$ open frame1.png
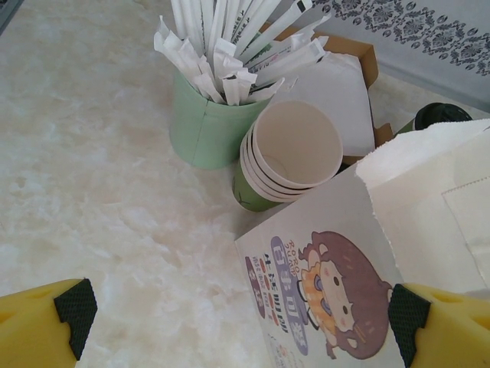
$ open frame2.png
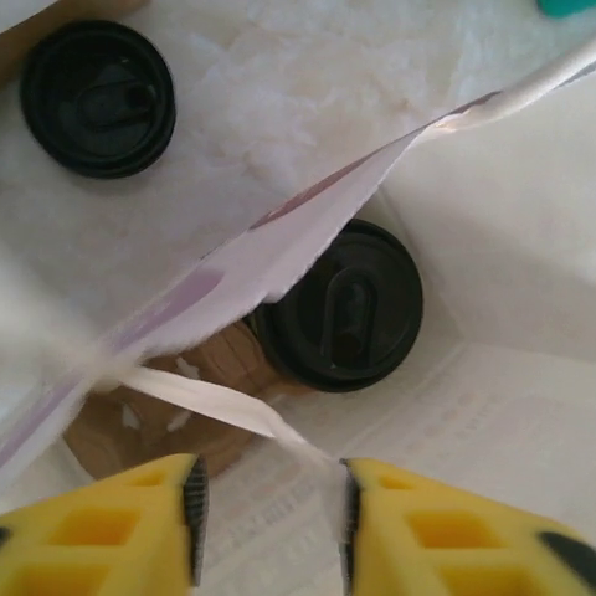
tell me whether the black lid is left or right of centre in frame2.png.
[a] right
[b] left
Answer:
b
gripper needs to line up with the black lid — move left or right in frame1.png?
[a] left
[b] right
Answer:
b
